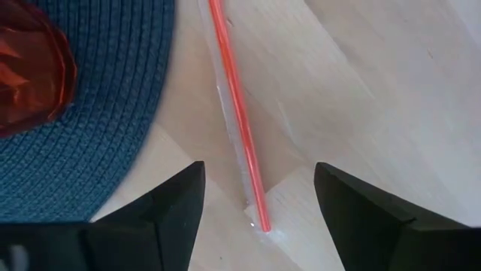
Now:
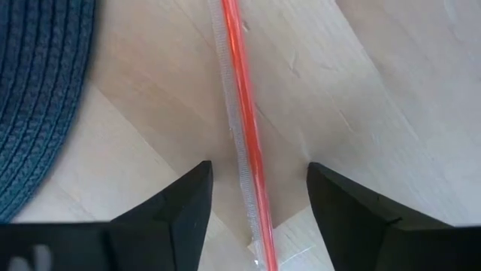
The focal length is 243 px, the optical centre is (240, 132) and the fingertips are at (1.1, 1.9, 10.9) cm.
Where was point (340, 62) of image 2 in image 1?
[310, 46]
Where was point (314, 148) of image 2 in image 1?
[294, 119]
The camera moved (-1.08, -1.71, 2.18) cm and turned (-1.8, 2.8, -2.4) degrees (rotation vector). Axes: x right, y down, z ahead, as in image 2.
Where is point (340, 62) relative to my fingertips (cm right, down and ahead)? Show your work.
Same point in image 1: (310, 46)
Lens distortion: small
With the camera's turn undone = (310, 46) rotated by (1.8, -2.8, 2.4) degrees = (302, 41)
Disparity in x = 302 − 340 = -38 px
Pixels from centre = 302 − 240 = 62 px
Depth = (focal length × move right − pixels from centre × move ahead) ÷ disparity = (243 × (-1.08) − 62 × 2.18) ÷ (-38) = (-262.44 − 135.16) ÷ (-38) = -397.6 ÷ (-38) = 10.5 cm
Right of the camera = (x − centre x) × depth ÷ focal length = (340 − 240) × 10.5 ÷ 243 = 4.3 cm
Down from the camera = (y − centre y) × depth ÷ focal length = (62 − 132) × 10.5 ÷ 243 = -3.0 cm
Offset = (right, down, depth) − fingertips = (4.3, -3.0, 10.5) − (1.1, 1.9, 10.9) = (3.2, -4.9, -0.4) cm
Between the fingers? no
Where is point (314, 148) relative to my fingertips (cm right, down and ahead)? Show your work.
Same point in image 1: (294, 119)
Lens distortion: small
With the camera's turn undone = (294, 119) rotated by (1.8, -2.8, 2.4) degrees = (282, 114)
Disparity in y = 114 − 148 = -34 px
Pixels from centre = 114 − 132 = -18 px
Depth = (focal length × move down − pixels from centre × move ahead) ÷ disparity = (243 × (-1.71) − (-18) × 2.18) ÷ (-34) = (-415.53 − (-39.24)) ÷ (-34) = -376.29 ÷ (-34) = 11.1 cm
Right of the camera = (x − centre x) × depth ÷ focal length = (314 − 240) × 11.1 ÷ 243 = 3.4 cm
Down from the camera = (y − centre y) × depth ÷ focal length = (148 − 132) × 11.1 ÷ 243 = 0.7 cm
Offset = (right, down, depth) − fingertips = (3.4, 0.7, 11.1) − (1.1, 1.9, 10.9) = (2.3, -1.2, 0.2) cm
Between the fingers? maybe
